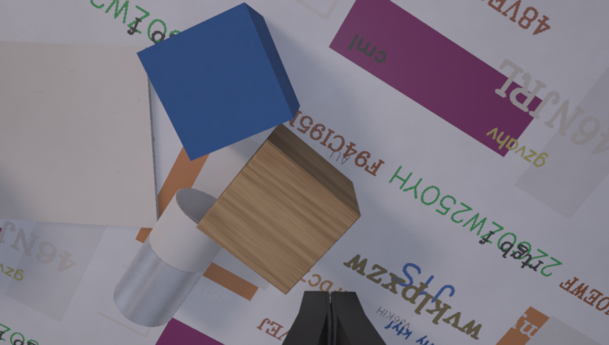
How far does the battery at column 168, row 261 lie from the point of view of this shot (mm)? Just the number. 140
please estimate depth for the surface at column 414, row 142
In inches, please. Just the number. 5.9
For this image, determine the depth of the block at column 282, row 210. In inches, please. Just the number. 4.7
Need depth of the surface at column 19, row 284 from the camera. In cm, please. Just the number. 17.6
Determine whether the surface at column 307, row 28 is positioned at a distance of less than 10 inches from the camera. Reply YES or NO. YES.
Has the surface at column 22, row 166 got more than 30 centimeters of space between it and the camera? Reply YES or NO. NO.
